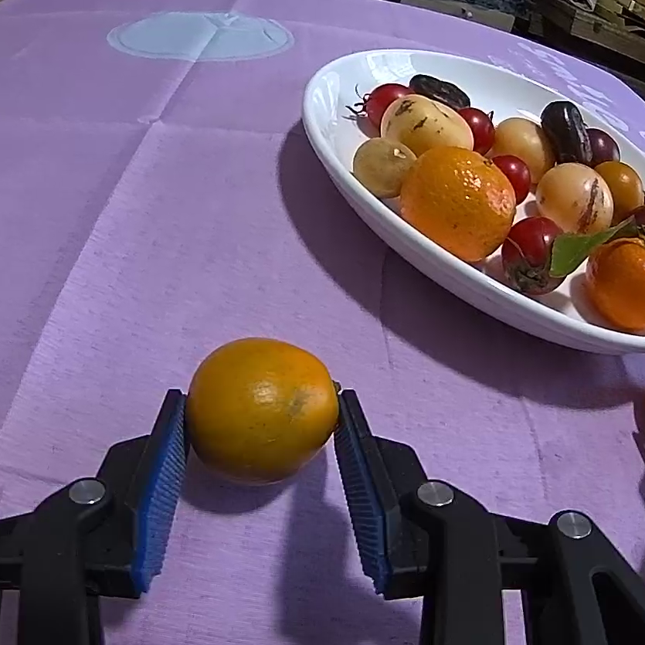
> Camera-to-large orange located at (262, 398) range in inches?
It's about 4.1in away.
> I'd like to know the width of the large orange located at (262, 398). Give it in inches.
That'd be about 1.4in.
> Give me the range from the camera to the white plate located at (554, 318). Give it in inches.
Approximately 5.3in.
